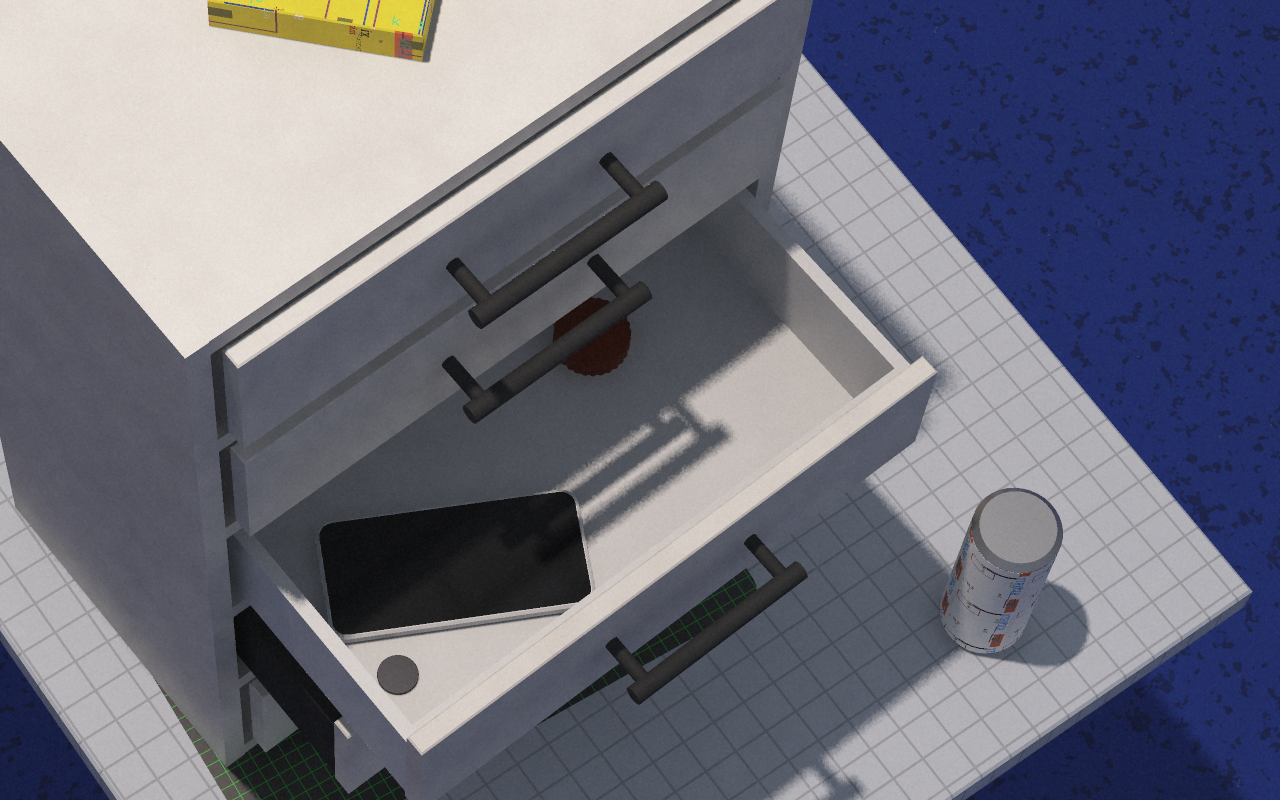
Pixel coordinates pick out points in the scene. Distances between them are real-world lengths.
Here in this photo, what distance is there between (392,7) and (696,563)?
354mm

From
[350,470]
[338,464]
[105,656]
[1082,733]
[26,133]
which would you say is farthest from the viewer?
[1082,733]

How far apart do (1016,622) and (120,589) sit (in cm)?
52.4

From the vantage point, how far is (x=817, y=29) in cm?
307.1

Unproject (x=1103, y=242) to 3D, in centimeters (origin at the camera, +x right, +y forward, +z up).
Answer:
(38.8, 300.0, 13.2)

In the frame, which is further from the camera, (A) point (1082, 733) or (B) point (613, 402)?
(A) point (1082, 733)

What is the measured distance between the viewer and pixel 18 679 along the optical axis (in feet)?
9.075

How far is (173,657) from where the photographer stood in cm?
202.9

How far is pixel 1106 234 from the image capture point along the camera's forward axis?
3.003 meters

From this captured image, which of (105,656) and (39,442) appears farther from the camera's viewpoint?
(105,656)

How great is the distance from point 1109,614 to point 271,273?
2.406 feet

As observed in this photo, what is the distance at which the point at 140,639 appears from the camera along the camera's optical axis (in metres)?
2.077

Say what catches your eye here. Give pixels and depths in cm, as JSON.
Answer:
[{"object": "phone", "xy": [453, 565], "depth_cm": 190.2}, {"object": "coin", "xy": [397, 674], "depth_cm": 188.0}]

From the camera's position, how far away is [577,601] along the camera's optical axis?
189.8 cm

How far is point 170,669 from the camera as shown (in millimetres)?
2057

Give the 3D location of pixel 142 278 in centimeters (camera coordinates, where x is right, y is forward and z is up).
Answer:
(-22.5, 162.2, 5.5)

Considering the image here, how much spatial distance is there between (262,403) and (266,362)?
0.039m

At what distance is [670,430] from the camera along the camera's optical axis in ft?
6.412
